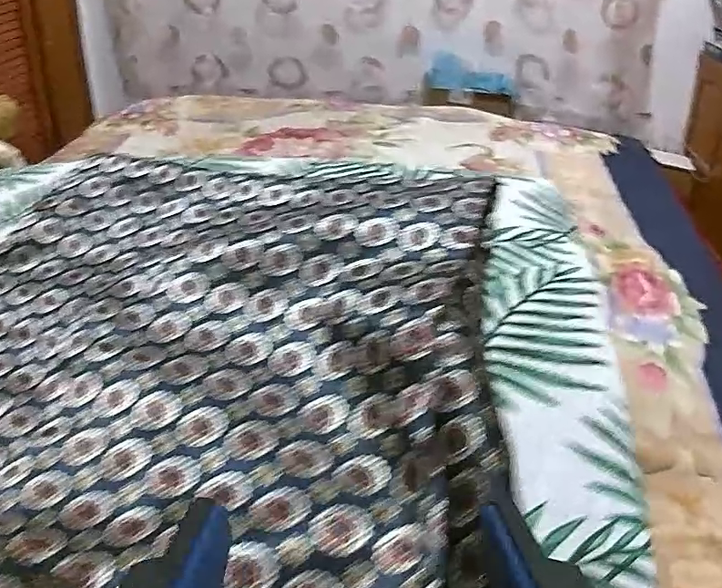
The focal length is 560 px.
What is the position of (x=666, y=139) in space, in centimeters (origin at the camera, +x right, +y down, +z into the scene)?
(115.7, -62.5, 189.3)

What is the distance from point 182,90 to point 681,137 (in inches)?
77.74

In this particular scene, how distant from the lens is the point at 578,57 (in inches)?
70.87

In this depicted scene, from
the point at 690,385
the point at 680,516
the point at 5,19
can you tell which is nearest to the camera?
the point at 680,516

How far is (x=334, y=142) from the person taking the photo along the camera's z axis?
4.166ft

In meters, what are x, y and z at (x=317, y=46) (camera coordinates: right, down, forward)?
(-0.161, -0.932, 1.983)

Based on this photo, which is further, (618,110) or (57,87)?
(618,110)

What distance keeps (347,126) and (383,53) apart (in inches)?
30.31

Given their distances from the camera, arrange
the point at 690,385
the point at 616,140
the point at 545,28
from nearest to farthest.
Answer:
the point at 690,385, the point at 616,140, the point at 545,28

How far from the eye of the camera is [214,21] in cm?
197.3

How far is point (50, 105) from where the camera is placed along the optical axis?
1.299 metres

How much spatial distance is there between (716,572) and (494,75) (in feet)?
5.981

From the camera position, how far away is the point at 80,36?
5.996 feet

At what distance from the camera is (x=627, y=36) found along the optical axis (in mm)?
1708

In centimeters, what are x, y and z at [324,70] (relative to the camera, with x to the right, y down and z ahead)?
(-13.6, -84.9, 202.9)

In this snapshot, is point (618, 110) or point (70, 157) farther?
point (618, 110)

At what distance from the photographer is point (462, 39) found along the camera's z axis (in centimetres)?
187.7

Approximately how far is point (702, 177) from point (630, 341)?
1.438 m

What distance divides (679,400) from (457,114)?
106.0 cm

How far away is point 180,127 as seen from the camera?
1.360m

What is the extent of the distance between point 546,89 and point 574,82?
0.106 m

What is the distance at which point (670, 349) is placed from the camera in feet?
2.147

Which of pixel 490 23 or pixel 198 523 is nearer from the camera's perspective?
pixel 198 523
